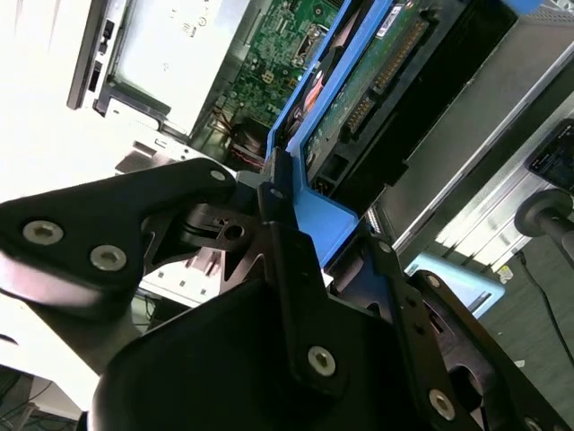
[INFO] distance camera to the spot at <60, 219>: 3 inches
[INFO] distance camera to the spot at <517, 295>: 68 inches
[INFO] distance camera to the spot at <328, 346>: 3 inches
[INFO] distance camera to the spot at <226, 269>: 4 inches
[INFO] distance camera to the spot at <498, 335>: 73 inches
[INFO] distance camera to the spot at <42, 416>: 81 inches
